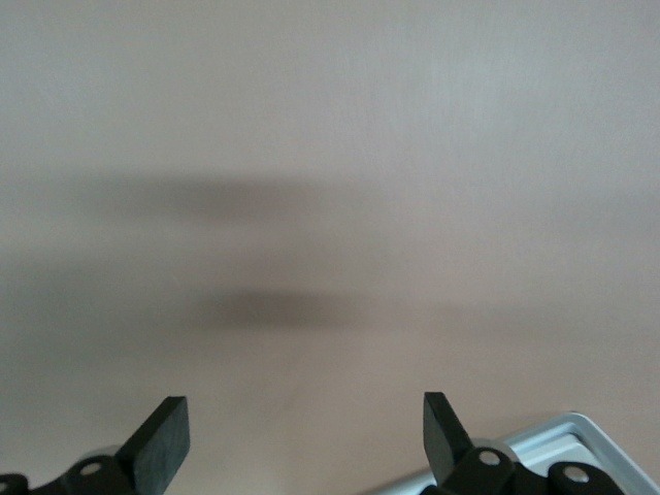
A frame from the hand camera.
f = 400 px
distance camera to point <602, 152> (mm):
282
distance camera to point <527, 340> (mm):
325
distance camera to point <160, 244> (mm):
300
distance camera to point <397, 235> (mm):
299
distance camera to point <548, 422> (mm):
345
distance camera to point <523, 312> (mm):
318
